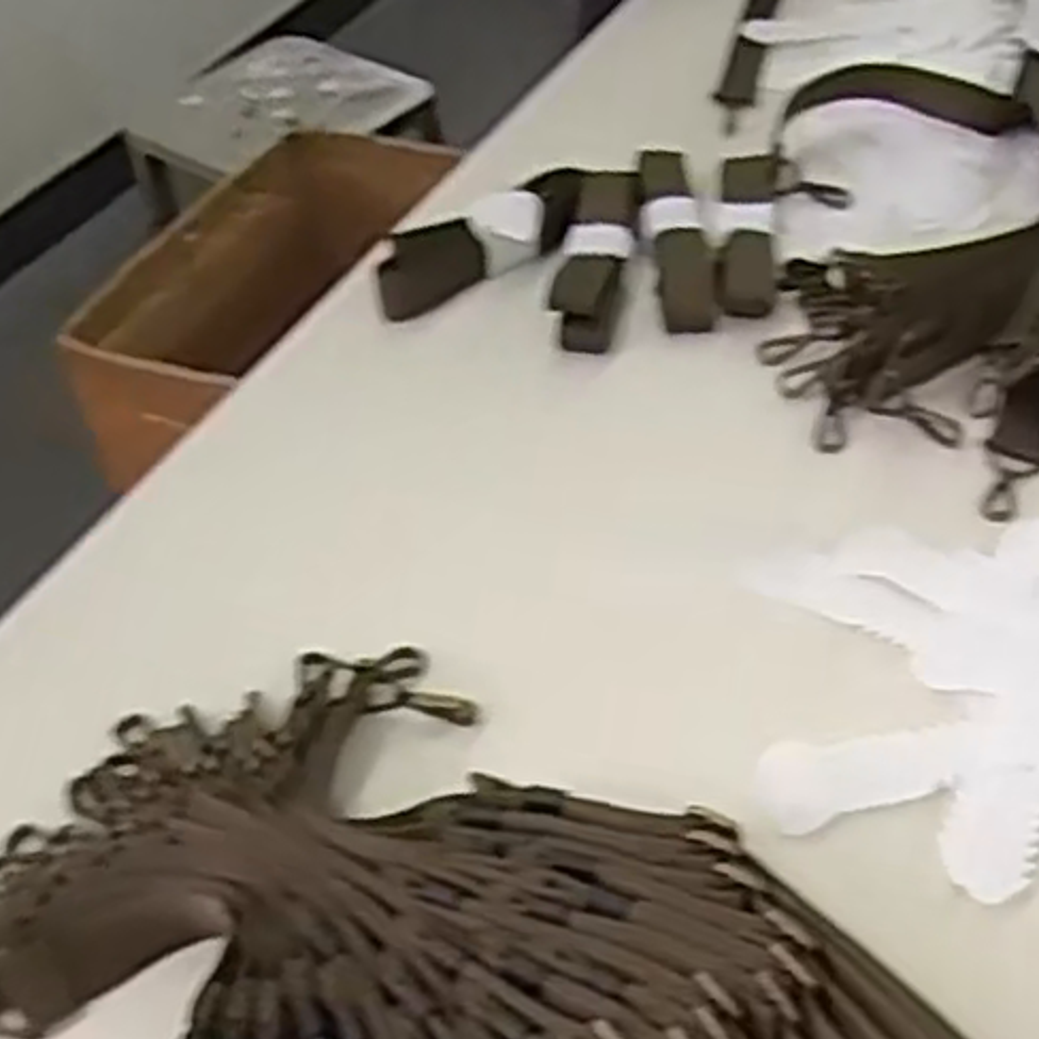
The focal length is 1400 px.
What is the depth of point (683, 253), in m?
1.004
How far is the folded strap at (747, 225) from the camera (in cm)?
102.0
